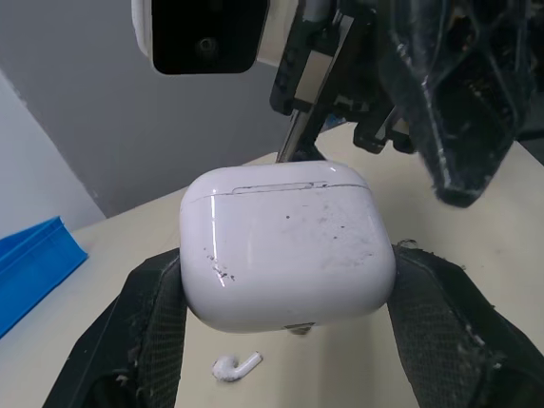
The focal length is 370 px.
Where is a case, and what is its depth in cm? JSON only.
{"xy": [285, 247], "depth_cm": 8.4}
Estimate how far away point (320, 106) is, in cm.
13.2
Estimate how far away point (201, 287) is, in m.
0.08
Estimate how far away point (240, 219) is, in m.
0.09
